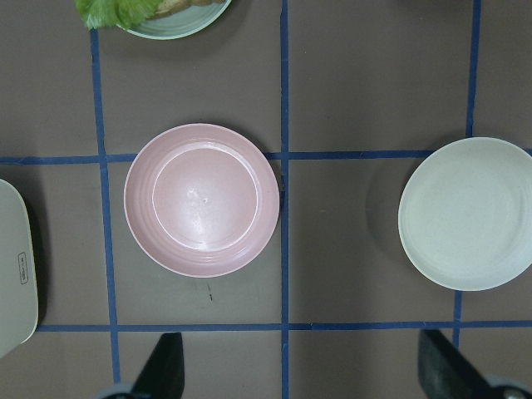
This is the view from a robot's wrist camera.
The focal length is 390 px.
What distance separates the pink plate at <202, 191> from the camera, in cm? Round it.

52 cm, roughly.

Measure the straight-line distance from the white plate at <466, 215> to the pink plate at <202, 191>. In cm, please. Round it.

About 36 cm.

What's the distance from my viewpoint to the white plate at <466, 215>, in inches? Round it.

20 in.

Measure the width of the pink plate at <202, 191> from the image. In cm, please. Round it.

20 cm

